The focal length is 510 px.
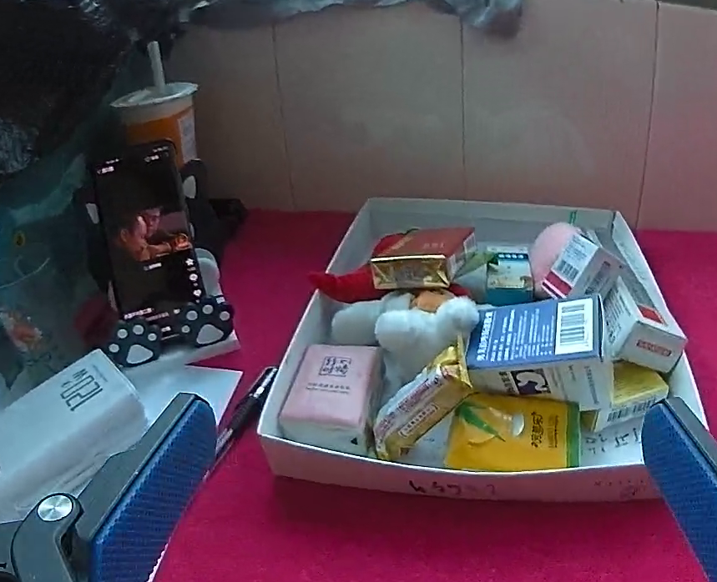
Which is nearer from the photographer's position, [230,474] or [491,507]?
[491,507]

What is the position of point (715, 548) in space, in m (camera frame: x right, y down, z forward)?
(0.059, 0.046, 0.065)

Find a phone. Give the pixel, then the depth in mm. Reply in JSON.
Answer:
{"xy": [148, 228], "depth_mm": 382}

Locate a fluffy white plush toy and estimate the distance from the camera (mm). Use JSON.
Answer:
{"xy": [415, 319], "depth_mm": 314}

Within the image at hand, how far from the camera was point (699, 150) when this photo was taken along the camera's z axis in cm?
44.4

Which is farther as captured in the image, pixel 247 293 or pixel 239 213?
pixel 239 213

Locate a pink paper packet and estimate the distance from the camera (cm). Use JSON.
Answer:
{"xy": [329, 396], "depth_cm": 30.4}

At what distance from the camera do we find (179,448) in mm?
96

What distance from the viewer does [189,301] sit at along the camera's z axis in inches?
15.26

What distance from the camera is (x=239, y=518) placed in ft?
0.887

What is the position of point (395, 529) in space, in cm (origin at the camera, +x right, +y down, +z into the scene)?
(1.7, 12.9, 25.7)

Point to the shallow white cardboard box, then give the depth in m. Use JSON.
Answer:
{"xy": [461, 479], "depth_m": 0.244}

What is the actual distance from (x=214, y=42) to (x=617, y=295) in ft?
1.571

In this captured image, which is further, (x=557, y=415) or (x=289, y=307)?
(x=289, y=307)

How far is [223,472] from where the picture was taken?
0.299 meters

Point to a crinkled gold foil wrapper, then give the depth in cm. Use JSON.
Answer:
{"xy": [423, 407], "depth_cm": 27.5}

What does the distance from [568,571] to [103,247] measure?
1.283 ft

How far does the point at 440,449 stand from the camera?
298 mm

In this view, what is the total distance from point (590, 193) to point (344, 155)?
27.2cm

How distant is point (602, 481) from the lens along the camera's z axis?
0.767 ft

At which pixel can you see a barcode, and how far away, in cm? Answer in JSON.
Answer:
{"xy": [576, 326], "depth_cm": 26.9}

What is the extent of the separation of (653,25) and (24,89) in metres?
0.549

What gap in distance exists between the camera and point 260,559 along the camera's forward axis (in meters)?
0.247
